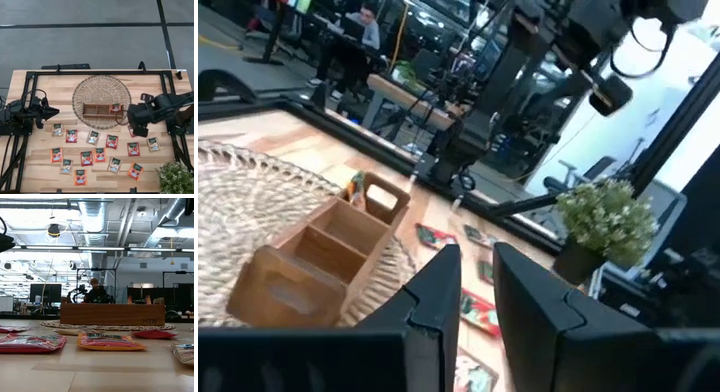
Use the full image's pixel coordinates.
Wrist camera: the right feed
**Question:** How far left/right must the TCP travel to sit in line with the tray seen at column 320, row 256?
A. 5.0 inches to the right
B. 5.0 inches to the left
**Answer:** B

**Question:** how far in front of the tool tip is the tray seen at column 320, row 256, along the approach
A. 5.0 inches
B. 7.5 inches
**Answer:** B

